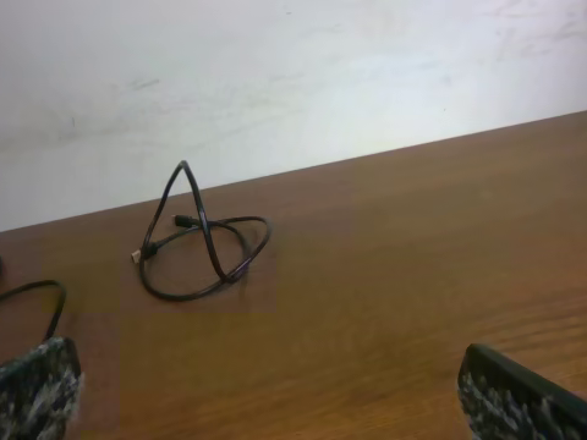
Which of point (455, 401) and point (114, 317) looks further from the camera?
point (114, 317)

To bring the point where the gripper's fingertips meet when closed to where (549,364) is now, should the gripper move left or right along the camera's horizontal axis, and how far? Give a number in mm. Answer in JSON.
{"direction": "right", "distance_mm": 184}

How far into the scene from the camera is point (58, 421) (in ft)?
0.271

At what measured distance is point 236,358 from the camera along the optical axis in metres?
0.317

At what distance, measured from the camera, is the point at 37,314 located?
0.393m

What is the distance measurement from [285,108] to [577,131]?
462 mm

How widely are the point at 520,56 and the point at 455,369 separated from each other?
566 millimetres

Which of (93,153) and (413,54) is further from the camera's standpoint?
(413,54)

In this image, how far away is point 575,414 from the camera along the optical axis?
6.5cm

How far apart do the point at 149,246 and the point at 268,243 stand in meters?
0.145

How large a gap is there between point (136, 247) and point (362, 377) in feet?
1.073

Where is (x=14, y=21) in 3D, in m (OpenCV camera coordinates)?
(-0.344, -0.245, 0.470)

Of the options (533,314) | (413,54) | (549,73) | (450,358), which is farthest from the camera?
(549,73)

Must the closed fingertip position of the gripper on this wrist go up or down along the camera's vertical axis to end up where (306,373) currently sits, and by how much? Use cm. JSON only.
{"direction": "down", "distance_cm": 8.1}

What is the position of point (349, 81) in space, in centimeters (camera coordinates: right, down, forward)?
(8.3, -20.8, 59.8)

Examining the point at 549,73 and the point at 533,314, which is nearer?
the point at 533,314

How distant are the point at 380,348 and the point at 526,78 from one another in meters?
0.577

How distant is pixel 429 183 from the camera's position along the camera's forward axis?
21.41 inches

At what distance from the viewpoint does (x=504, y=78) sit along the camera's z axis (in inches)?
25.72

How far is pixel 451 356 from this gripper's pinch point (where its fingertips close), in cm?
24.5

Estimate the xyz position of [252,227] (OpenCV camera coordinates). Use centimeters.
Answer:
(-5.2, 1.0, 49.7)

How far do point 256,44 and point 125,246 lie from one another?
1.062 ft

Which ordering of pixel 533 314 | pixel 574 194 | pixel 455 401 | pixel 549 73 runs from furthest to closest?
pixel 549 73
pixel 574 194
pixel 533 314
pixel 455 401

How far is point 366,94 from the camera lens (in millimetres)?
613

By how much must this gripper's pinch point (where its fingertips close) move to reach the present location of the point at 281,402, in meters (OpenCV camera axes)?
(-0.003, 0.095, 0.183)

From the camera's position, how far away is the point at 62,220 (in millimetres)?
583

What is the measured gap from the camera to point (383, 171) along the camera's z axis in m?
0.593
